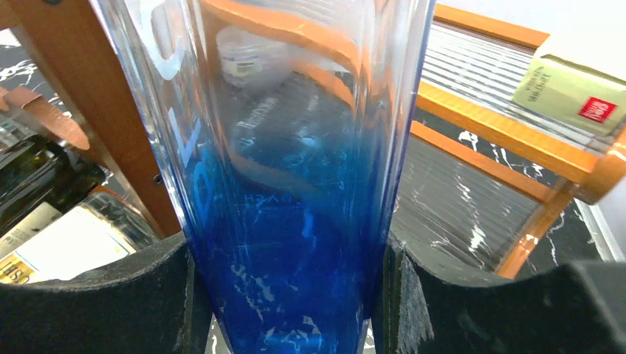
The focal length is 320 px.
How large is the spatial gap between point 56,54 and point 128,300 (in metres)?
0.125

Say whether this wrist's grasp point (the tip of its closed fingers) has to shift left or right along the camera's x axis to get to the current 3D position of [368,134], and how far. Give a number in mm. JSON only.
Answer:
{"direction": "right", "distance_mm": 20}

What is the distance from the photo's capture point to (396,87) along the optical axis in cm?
6.6

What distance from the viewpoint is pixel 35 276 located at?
20.2cm

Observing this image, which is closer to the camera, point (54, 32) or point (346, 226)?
point (346, 226)

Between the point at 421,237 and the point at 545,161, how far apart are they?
0.161 m

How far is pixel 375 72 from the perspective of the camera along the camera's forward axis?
63 millimetres

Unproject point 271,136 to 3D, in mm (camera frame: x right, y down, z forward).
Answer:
(-9, -10, 70)

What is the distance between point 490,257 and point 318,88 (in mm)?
298

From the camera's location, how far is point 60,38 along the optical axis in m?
0.132

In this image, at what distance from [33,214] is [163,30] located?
12.02 inches

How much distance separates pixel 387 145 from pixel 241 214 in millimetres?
40

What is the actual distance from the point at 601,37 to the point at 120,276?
256 millimetres

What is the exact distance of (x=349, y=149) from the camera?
0.072 m

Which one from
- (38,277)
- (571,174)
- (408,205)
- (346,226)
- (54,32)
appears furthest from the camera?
(408,205)

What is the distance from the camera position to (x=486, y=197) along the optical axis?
1.119 feet

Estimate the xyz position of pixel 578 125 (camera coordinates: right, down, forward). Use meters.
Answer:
(0.150, -0.031, 0.179)

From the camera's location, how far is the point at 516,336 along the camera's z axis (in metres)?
0.043

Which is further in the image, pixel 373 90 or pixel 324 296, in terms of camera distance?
pixel 324 296

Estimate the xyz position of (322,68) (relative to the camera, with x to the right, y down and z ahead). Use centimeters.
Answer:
(0.2, -2.2, 6.2)

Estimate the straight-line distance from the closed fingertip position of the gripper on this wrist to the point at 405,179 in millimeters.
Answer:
244

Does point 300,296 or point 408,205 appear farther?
point 408,205

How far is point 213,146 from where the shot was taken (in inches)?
2.81

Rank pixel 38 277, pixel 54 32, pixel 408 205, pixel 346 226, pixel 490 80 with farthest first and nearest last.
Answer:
pixel 408 205
pixel 490 80
pixel 38 277
pixel 54 32
pixel 346 226

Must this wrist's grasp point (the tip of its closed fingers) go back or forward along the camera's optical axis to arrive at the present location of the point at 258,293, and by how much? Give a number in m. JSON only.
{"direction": "back", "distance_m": 0.050}

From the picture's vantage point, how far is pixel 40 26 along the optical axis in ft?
0.410

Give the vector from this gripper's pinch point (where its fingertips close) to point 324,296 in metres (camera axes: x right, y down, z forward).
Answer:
(0.011, 0.019, -0.049)
